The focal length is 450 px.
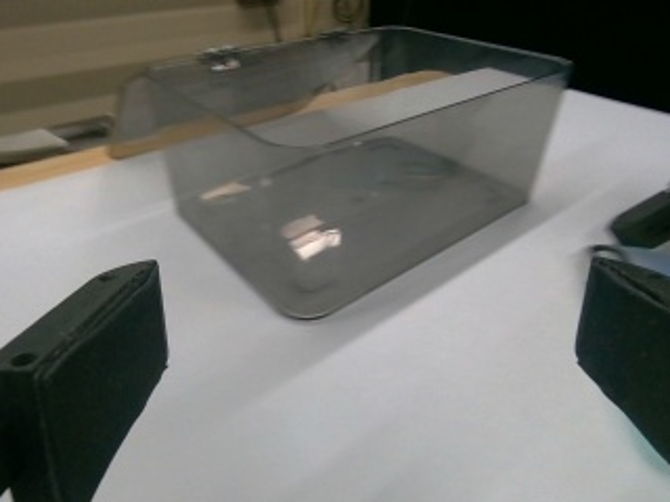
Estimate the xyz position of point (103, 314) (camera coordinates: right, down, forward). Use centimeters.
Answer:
(-3.6, 1.0, 7.0)

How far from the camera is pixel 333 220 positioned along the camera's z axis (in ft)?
0.670

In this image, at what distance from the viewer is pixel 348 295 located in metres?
0.242

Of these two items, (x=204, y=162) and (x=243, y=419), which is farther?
(x=204, y=162)

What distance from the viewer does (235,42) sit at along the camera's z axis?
1418 mm

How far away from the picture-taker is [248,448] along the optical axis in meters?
0.178

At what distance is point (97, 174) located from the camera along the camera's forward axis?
36.8cm

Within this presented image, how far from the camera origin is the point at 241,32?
4.632 ft

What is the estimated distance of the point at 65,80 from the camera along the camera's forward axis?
119.4 centimetres

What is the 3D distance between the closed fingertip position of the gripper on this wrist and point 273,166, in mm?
86

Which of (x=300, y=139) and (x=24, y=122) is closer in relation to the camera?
(x=300, y=139)

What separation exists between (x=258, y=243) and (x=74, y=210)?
0.183 metres

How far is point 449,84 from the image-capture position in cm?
36.6

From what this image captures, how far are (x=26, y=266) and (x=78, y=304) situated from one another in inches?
9.66

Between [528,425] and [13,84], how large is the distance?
1.394 meters

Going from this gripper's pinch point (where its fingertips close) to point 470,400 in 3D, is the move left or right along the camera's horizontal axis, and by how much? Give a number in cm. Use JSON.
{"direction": "right", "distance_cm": 5.2}

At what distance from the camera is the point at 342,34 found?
1.191 feet

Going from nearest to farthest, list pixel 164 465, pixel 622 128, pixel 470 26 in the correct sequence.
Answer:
pixel 164 465
pixel 622 128
pixel 470 26

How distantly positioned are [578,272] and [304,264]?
172mm

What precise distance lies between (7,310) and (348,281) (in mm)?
184

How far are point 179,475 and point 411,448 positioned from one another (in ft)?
0.296

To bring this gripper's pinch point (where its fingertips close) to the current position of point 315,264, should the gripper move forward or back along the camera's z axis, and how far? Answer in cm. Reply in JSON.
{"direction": "forward", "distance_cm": 10.0}

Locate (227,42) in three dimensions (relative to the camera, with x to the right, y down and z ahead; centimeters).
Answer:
(-33.8, -65.3, 140.3)

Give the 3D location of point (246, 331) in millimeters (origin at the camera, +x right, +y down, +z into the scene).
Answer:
(-45, 41, 230)

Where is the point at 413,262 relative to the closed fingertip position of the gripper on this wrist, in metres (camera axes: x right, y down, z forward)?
(0.039, 0.000, 0.157)

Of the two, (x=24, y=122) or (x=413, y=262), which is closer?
(x=413, y=262)

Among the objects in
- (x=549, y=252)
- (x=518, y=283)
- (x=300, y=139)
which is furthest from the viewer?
(x=300, y=139)
